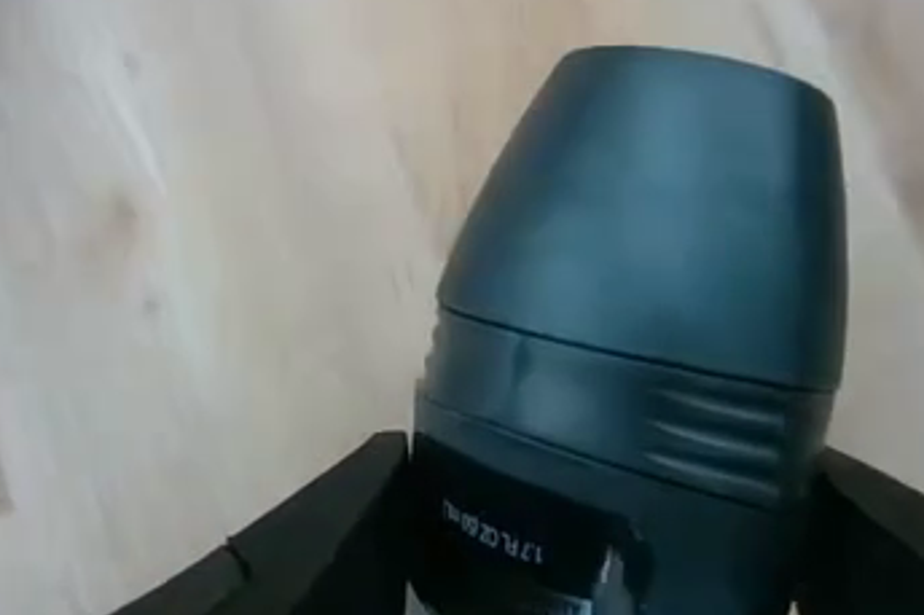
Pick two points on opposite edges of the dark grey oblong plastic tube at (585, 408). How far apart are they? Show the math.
Actual size ≈ 4.1 cm
Endpoints: (429, 373), (812, 459)
Size in pixels = √((812 − 429)² + (459 − 373)²) = 393 px
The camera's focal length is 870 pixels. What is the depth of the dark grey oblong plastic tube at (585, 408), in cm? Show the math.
Depth = focal length × actual size ÷ size in pixels = 870 × 4.1 ÷ 393 = 9.1 cm
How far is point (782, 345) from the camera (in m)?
0.085
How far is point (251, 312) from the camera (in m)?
0.159
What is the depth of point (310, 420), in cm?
15.6
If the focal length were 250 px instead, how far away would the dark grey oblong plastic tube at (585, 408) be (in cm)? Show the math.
Depth = focal length × actual size ÷ size in pixels = 250 × 4.1 ÷ 393 = 2.6 cm
